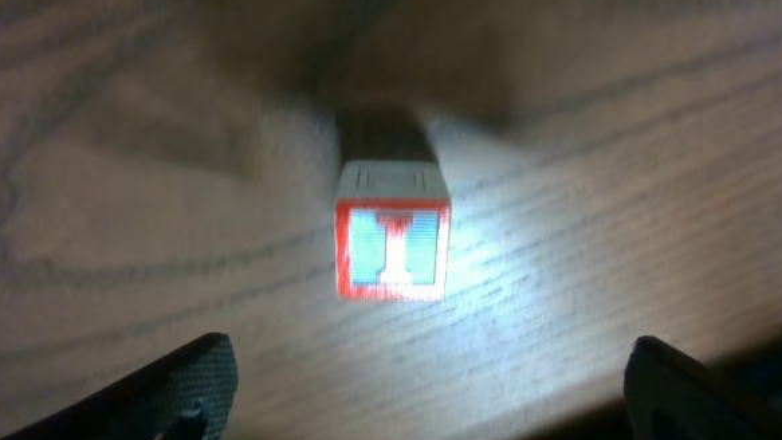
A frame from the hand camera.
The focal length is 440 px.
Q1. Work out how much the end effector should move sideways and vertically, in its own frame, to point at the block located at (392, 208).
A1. left by 8mm, up by 23mm

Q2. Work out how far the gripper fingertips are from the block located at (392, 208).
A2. roughly 36mm

